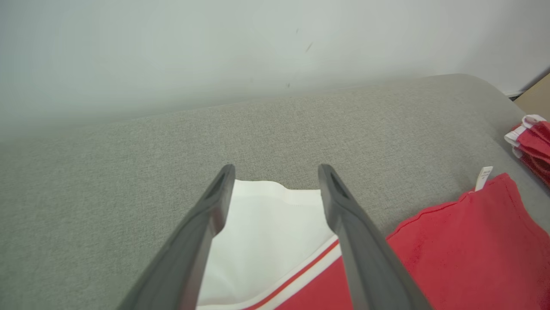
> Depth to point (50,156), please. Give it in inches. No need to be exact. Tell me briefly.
Somewhere near 9 in.
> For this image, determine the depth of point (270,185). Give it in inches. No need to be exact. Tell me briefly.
The camera is 9 in from point (270,185).
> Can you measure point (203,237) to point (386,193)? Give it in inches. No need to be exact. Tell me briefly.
It's about 9 in.
